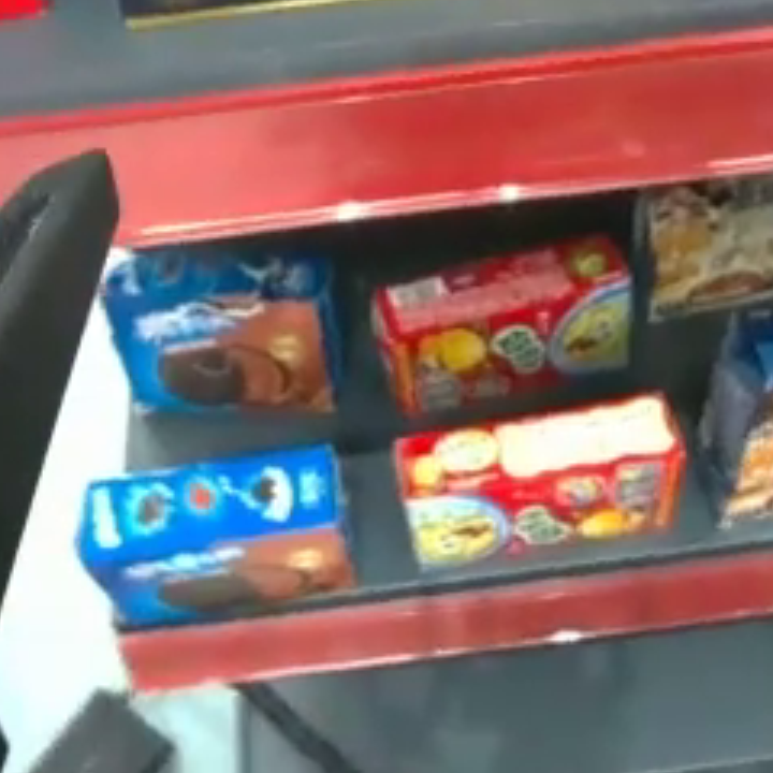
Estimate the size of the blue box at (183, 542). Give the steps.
Actual size ≈ 13.6 cm
Endpoints: (83, 558), (341, 519)
Apparent size = √((341 - 83)² + (558 - 519)²) = 261 px
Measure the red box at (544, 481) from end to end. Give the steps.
Actual size ≈ 15.4 cm
Endpoints: (406, 505), (685, 457)
Apparent size = √((685 - 406)² + (505 - 457)²) = 283 px
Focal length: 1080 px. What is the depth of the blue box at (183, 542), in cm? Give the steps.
Distance from the camera = focal length · actual size / apparent size = 1080 · 13.6 / 261 = 56.3 cm
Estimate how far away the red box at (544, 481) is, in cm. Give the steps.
Distance from the camera = focal length · actual size / apparent size = 1080 · 15.4 / 283 = 58.8 cm
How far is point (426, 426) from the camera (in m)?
0.685
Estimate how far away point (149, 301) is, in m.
0.640
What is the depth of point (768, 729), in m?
0.934
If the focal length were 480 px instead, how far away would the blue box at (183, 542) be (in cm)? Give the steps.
Distance from the camera = focal length · actual size / apparent size = 480 · 13.6 / 261 = 25.0 cm
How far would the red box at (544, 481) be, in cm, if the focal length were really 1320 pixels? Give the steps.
Distance from the camera = focal length · actual size / apparent size = 1320 · 15.4 / 283 = 71.8 cm
